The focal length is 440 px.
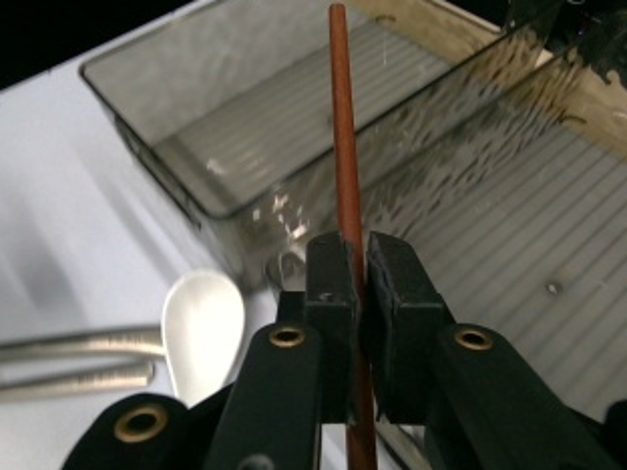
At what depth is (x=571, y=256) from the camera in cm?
24.7

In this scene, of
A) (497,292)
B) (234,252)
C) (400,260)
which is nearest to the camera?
(400,260)

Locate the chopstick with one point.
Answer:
(346, 145)

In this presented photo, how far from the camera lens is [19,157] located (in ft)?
1.06

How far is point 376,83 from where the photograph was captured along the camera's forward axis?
0.34 meters

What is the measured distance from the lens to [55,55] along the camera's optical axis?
1.344 ft

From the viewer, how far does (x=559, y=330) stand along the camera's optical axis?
22.5 centimetres

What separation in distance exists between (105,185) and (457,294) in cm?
24.2

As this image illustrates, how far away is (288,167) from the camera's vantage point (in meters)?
0.30

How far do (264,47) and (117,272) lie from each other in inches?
7.73

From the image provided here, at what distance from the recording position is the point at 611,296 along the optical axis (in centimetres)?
23.2

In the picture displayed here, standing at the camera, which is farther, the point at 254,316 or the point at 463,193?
the point at 463,193

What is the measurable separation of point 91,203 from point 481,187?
0.847 feet

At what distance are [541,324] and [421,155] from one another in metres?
0.11

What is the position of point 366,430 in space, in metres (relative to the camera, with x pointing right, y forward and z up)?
(0.010, 0.083, -0.037)

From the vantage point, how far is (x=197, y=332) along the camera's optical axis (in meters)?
0.23

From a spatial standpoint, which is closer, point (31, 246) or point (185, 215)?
point (185, 215)

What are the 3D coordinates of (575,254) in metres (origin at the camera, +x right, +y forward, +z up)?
(0.149, 0.248, -0.011)
